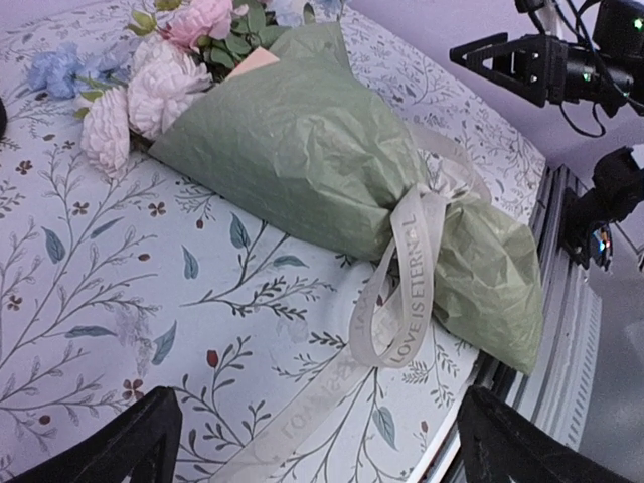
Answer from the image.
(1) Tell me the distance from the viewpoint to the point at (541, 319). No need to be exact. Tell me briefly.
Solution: Looks like 10 inches.
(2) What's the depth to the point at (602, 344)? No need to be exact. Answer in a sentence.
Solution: I'd estimate 13 inches.
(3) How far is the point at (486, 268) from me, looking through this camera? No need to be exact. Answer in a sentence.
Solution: I'd say 9 inches.
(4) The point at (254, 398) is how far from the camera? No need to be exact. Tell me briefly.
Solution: 8 inches.
